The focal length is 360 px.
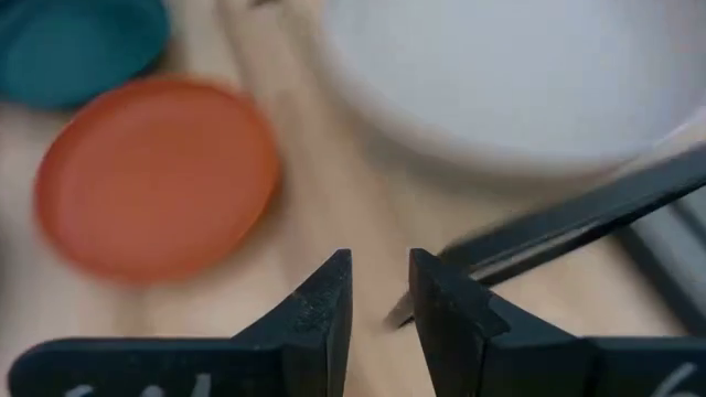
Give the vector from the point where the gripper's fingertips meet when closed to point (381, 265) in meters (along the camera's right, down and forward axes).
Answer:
(0.014, 0.037, 0.194)

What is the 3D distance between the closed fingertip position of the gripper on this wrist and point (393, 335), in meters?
0.193

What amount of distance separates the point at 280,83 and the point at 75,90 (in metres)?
0.212

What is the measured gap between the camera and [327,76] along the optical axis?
0.387 metres

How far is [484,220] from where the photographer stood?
32.2 centimetres

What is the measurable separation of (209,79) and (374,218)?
0.234 metres

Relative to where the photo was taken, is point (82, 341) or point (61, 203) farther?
point (61, 203)

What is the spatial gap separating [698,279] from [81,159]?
0.535m

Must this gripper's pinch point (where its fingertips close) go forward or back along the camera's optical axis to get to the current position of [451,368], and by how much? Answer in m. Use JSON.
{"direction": "back", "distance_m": 0.035}

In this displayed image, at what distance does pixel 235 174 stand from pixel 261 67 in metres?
0.139

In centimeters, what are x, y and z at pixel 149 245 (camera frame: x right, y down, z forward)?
(-16.9, 3.8, 29.7)

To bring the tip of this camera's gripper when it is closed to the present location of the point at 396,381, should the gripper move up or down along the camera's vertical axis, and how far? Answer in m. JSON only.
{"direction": "down", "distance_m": 0.117}

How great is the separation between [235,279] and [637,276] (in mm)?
340

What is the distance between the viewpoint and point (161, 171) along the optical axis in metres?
0.326

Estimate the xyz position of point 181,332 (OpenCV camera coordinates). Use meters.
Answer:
(-0.133, 0.103, 0.276)

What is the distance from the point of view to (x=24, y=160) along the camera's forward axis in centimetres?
33.6

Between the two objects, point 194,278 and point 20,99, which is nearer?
point 194,278

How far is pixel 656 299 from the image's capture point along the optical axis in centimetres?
29.2

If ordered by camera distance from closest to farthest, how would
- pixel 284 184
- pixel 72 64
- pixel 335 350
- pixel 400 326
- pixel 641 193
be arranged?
1. pixel 335 350
2. pixel 641 193
3. pixel 400 326
4. pixel 284 184
5. pixel 72 64

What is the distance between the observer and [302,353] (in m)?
0.044

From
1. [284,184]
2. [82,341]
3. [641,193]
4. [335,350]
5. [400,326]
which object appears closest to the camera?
[82,341]

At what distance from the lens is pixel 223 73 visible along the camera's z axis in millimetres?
385

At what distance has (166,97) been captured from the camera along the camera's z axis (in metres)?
0.347

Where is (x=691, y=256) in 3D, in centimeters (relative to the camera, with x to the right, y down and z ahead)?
(28.0, 4.7, 29.2)

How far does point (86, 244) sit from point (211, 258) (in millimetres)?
107

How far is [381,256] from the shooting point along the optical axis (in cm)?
30.6

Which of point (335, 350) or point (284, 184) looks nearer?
point (335, 350)
